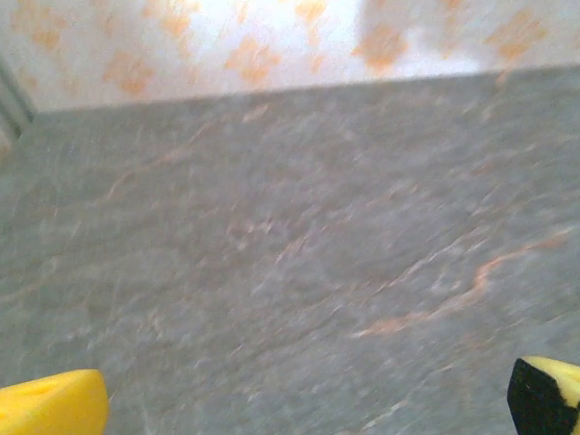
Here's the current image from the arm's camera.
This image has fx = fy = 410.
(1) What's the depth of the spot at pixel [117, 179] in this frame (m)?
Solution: 0.400m, roughly.
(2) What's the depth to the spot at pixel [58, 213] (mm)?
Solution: I'd say 376mm.
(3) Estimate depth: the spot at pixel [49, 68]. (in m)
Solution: Roughly 0.473m.
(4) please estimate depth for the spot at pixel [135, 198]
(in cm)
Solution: That's 37.8cm.
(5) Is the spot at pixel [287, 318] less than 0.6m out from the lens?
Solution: yes
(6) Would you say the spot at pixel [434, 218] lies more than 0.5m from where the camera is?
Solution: no
